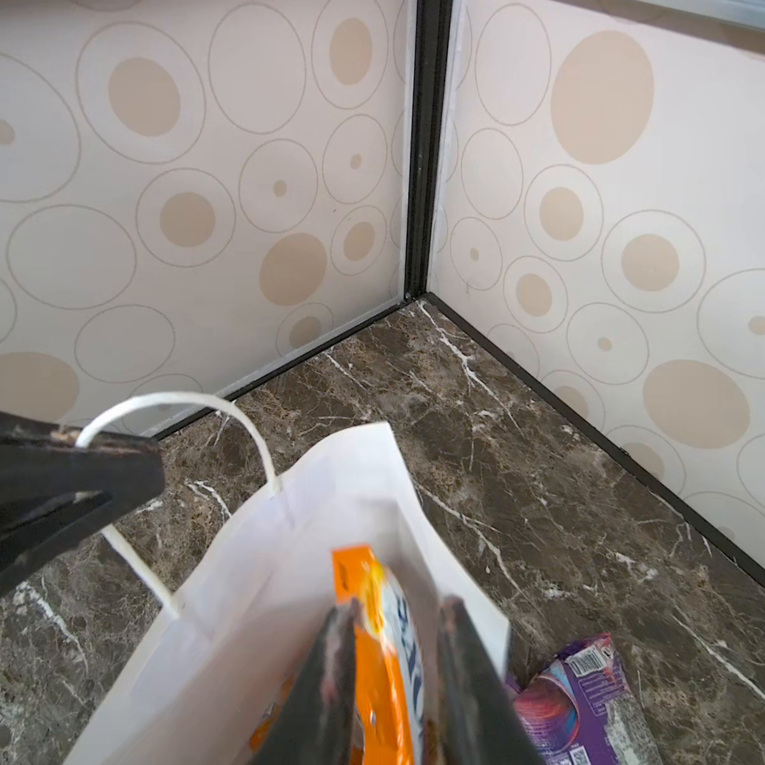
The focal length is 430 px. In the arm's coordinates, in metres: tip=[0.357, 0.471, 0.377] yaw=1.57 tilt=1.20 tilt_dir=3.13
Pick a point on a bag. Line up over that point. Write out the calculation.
Bag: at (186, 665)
Spot straight below the gripper: (382, 749)
Error right in the picture ≈ -0.088 m
Error up in the picture ≈ 0.014 m
Picture right, in the arm's axes = (cos(yaw), sin(yaw)) = (cos(1.57), sin(1.57)) = (0.001, 1.000)
Picture up, in the arm's axes = (-sin(yaw), cos(yaw)) = (-1.000, 0.001)
Move = error right * picture right + error up * picture up = -0.088 * (0.001, 1.000) + 0.014 * (-1.000, 0.001) = (-0.014, -0.088) m
Target = tip + move = (0.357, 0.471) + (-0.014, -0.088) = (0.343, 0.383) m
Distance to move = sqrt((-0.014)^2 + (-0.088)^2) = 0.089 m
Lined up before moving (within 0.02 m)? 0.089 >= 0.02, so no
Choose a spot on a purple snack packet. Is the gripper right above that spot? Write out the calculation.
Purple snack packet: at (577, 707)
Spot straight below the gripper: (382, 749)
Error right in the picture ≈ 0.160 m
Error up in the picture ≈ 0.022 m
Picture right, in the arm's axes = (cos(yaw), sin(yaw)) = (cos(1.57), sin(1.57)) = (0.001, 1.000)
Picture up, in the arm's axes = (-sin(yaw), cos(yaw)) = (-1.000, 0.001)
Move = error right * picture right + error up * picture up = 0.160 * (0.001, 1.000) + 0.022 * (-1.000, 0.001) = (-0.022, 0.160) m
Target = tip + move = (0.357, 0.471) + (-0.022, 0.160) = (0.335, 0.631) m
Distance to move = sqrt((-0.022)^2 + 0.160^2) = 0.162 m
Lined up (within 0.02 m)? 0.162 >= 0.02, so no
